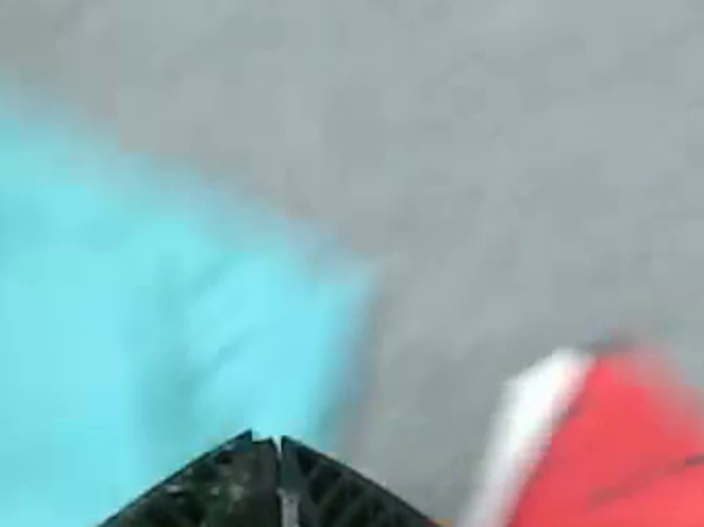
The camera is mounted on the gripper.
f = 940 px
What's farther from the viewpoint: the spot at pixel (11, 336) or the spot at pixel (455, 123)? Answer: spot at pixel (455, 123)
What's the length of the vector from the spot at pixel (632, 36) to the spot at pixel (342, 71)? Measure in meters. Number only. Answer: 0.122
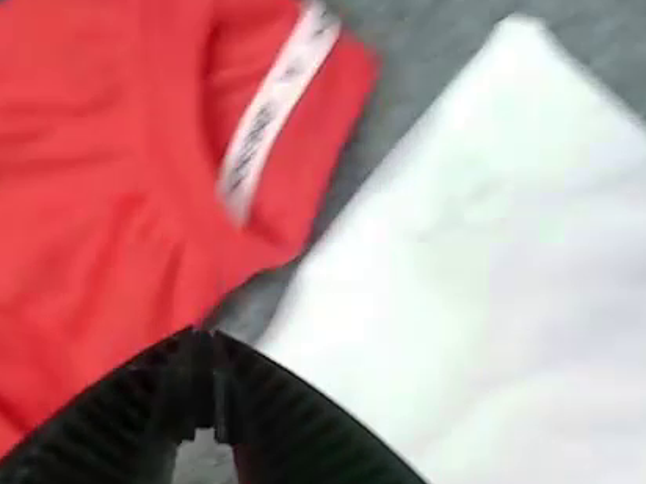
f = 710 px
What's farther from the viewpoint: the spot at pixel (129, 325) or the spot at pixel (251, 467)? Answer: spot at pixel (129, 325)
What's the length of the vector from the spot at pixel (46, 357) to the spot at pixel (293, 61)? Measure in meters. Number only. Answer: 0.122
